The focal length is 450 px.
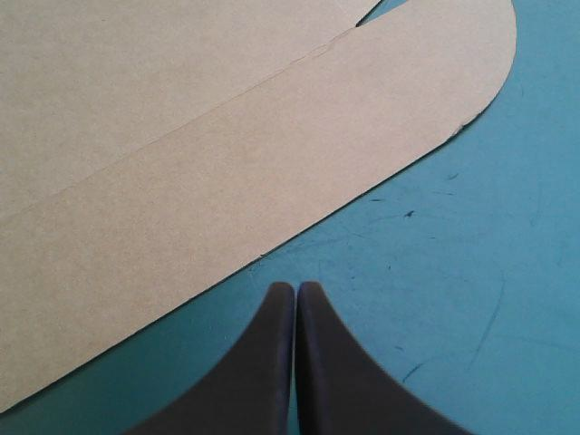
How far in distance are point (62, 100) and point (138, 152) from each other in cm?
6.6

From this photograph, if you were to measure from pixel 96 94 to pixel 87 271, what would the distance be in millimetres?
113

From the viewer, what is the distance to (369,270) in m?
0.225

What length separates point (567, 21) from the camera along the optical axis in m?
0.280

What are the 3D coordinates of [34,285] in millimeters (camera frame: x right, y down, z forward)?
(-131, 46, 233)

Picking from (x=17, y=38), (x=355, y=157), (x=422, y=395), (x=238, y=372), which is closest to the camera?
(x=238, y=372)

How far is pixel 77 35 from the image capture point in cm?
30.2

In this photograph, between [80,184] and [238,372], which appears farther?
[80,184]

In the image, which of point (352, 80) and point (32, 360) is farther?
point (352, 80)

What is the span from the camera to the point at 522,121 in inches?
9.99

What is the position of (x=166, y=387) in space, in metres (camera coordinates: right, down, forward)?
(-0.057, 0.089, 0.210)

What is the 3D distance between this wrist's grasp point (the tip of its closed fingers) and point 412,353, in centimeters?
11.1

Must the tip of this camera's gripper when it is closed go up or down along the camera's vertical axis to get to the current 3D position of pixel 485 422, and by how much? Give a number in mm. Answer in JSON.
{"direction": "down", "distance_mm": 66}

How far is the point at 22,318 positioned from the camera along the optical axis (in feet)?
0.742

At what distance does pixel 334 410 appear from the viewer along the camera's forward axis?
65 millimetres

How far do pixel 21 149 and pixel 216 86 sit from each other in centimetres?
12.0

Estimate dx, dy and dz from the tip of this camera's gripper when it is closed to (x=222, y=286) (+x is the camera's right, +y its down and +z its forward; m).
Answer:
(-0.035, 0.014, 0.104)

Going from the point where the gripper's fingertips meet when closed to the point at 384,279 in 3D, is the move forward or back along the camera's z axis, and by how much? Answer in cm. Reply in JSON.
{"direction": "forward", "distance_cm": 10.0}

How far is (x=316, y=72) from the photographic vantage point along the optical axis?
10.92 inches

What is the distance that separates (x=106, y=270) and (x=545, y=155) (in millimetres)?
241

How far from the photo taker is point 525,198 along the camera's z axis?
23.5cm

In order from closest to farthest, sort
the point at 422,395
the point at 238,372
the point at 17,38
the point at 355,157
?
the point at 238,372, the point at 422,395, the point at 355,157, the point at 17,38

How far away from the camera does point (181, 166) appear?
25.6 centimetres

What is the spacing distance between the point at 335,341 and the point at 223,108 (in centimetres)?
20.5

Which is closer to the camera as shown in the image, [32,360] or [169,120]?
[32,360]

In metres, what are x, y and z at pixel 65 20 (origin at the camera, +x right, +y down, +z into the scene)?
(-0.153, -0.120, 0.309)

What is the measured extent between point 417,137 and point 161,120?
0.150 metres
